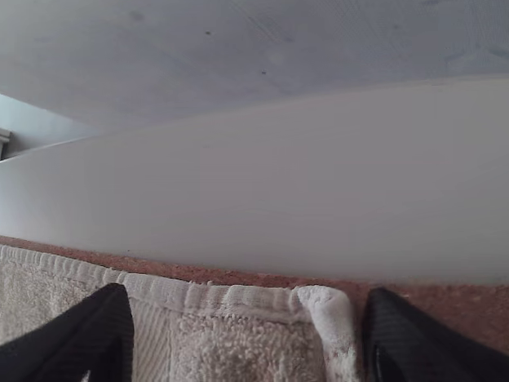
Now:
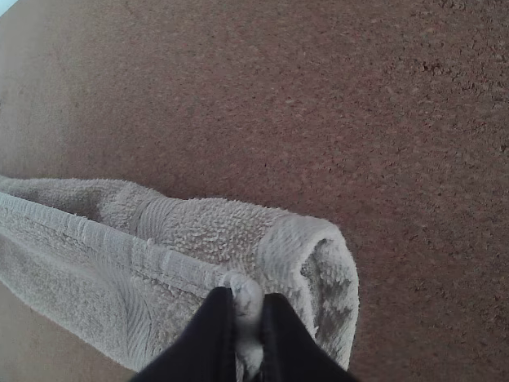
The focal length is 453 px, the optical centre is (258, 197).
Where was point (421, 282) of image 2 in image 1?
out of view
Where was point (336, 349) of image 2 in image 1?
out of view
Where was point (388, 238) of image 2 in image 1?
out of view
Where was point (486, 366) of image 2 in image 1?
out of view
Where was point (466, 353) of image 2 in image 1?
out of view
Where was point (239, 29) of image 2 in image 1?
out of view
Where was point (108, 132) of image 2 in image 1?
out of view
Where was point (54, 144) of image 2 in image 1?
out of view
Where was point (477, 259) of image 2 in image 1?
out of view
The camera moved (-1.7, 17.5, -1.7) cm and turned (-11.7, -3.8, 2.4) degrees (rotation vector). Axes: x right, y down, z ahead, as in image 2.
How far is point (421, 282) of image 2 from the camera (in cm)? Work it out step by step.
Match in image 1: out of view, so can't triangulate
Estimated depth ≈ 12.9 cm
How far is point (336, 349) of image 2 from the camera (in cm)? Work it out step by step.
Match in image 1: out of view, so can't triangulate
Estimated depth ≈ 13.8 cm
